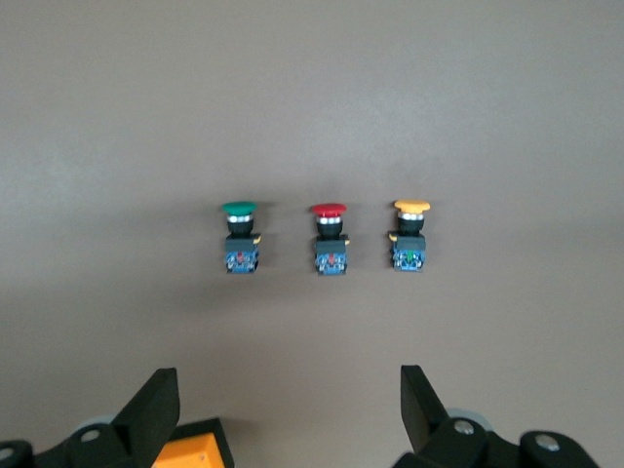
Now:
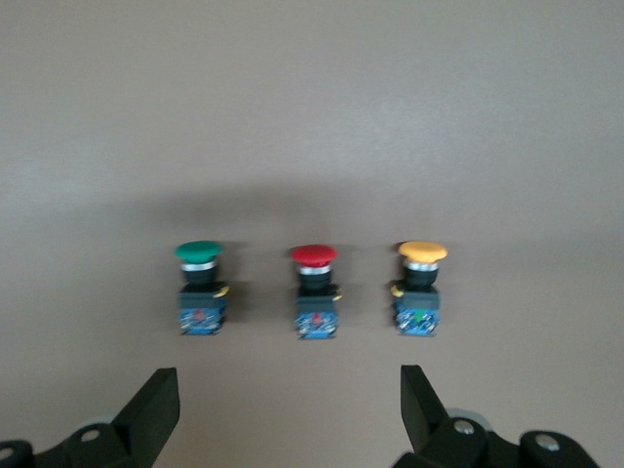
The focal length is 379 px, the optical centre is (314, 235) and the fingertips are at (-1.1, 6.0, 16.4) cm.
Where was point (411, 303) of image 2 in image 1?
[403, 245]
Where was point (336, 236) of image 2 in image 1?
[345, 196]
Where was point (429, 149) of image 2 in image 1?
[417, 128]
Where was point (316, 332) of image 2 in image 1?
[331, 270]
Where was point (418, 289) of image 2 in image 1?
[409, 234]
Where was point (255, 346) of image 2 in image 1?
[283, 283]
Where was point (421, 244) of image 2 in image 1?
[411, 200]
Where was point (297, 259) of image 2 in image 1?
[316, 213]
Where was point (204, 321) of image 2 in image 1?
[244, 262]
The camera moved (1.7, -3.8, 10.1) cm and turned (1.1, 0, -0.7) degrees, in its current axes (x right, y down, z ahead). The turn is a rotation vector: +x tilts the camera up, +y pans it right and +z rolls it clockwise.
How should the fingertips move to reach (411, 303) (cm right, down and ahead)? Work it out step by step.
In image 1: (403, 245)
Lens distortion: small
With the camera's turn undone = (403, 245) rotated by (-1.1, 0, 0.7) degrees = (403, 253)
Disparity in y = 253 - 303 = -50 px
Pixels from centre = 253 - 235 = 18 px
Depth = (focal length · move down - pixels from centre · move ahead) / disparity = (379 · (-3.8) - 18 · 10.1) / (-50) = (-1440.2 - 181.8) / (-50) = -1622 / (-50) = 32.4 cm
Right of the camera = (x - centre x) · depth / focal length = (411 - 314) · 32.4 / 379 = 8.3 cm
Down from the camera = (y - centre y) · depth / focal length = (303 - 235) · 32.4 / 379 = 5.8 cm
From the fingertips = (right, down, depth) - fingertips = (8.3, 5.8, 32.4) - (-1.1, 6.0, 16.4) = (9.4, -0.2, 16.0) cm
Between the fingers? no
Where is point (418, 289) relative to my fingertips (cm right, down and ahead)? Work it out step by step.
In image 1: (409, 234)
Lens distortion: small
With the camera's turn undone = (409, 234) rotated by (-1.1, 0, 0.7) degrees = (409, 242)
Disparity in y = 242 - 289 = -47 px
Pixels from centre = 242 - 235 = 7 px
Depth = (focal length · move down - pixels from centre · move ahead) / disparity = (379 · (-3.8) - 7 · 10.1) / (-47) = (-1440.2 - 70.7) / (-47) = -1510.9 / (-47) = 32.1 cm
Right of the camera = (x - centre x) · depth / focal length = (418 - 314) · 32.1 / 379 = 8.8 cm
Down from the camera = (y - centre y) · depth / focal length = (289 - 235) · 32.1 / 379 = 4.6 cm
From the fingertips = (right, down, depth) - fingertips = (8.8, 4.6, 32.1) - (-1.1, 6.0, 16.4) = (9.9, -1.4, 15.7) cm
Between the fingers? no
